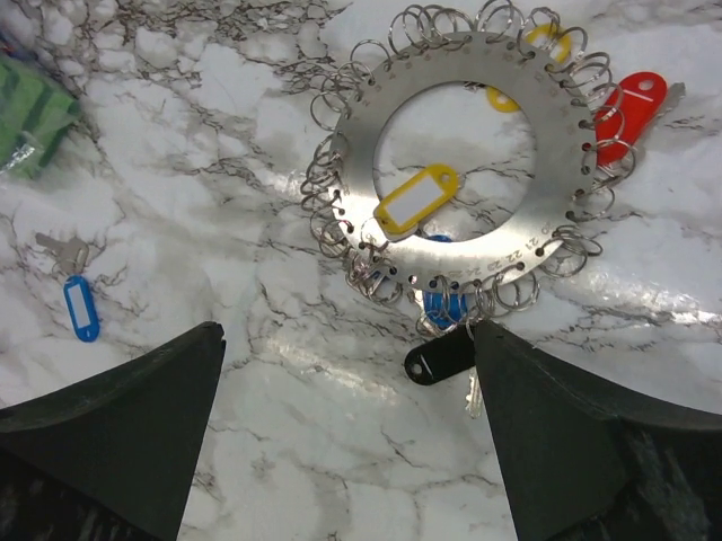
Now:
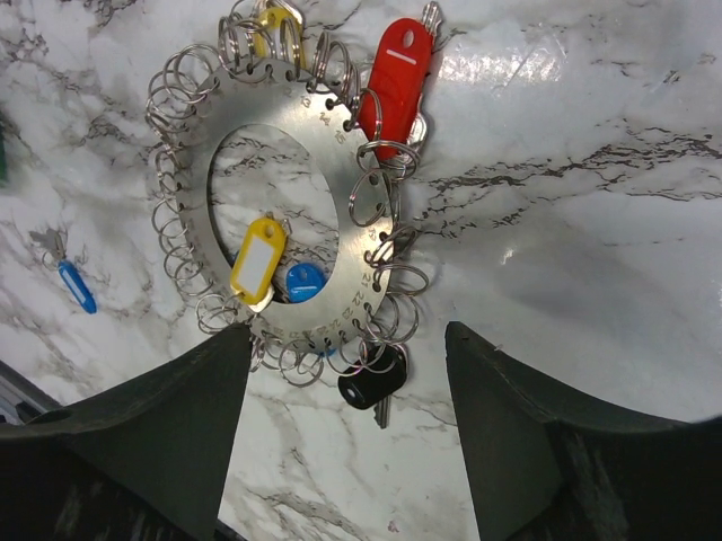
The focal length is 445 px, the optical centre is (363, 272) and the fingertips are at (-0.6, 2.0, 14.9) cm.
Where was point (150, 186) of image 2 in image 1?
[268, 233]
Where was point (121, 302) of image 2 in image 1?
[146, 338]
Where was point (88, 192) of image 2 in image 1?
[169, 217]
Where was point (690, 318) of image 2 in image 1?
out of view
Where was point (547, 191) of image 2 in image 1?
[677, 334]
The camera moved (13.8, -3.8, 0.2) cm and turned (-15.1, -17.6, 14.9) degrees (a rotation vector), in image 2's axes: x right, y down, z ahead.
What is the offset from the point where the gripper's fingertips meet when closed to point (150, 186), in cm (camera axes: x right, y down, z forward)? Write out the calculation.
In image 1: (268, 233)
Lens distortion: small
Without the rotation = (268, 233) rotated by (15.1, 17.6, -14.9) degrees = (381, 121)
Parallax in x = 381 - 150 = 231 px
Pixels from centre = 381 - 363 = 18 px
Depth = (focal length * move right - pixels from centre * move ahead) / parallax = (445 * 13.8 - 18 * 0.2) / 231 = (6141 - 3.6) / 231 = 6137.4 / 231 = 26.6 cm
Right of the camera: about -12.9 cm
Down from the camera: about -5.2 cm
Offset = (right, down, depth) - fingertips = (-12.9, -5.2, 26.6) - (-0.6, 2.0, 14.9) = (-12.3, -7.2, 11.7) cm
Is that point where the fingertips would close? no
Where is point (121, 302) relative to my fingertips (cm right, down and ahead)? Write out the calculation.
In image 1: (146, 338)
Lens distortion: small
Without the rotation = (146, 338) rotated by (15.1, 17.6, -14.9) degrees = (305, 251)
Parallax in x = 305 - 121 = 184 px
Pixels from centre = 305 - 363 = -58 px
Depth = (focal length * move right - pixels from centre * move ahead) / parallax = (445 * 13.8 - (-58) * 0.2) / 184 = (6141 - (-11.6)) / 184 = 6152.6 / 184 = 33.4 cm
Right of the camera: about -18.4 cm
Down from the camera: about 2.3 cm
Offset = (right, down, depth) - fingertips = (-18.4, 2.3, 33.4) - (-0.6, 2.0, 14.9) = (-17.8, 0.3, 18.5) cm
Is that point where the fingertips would close? no
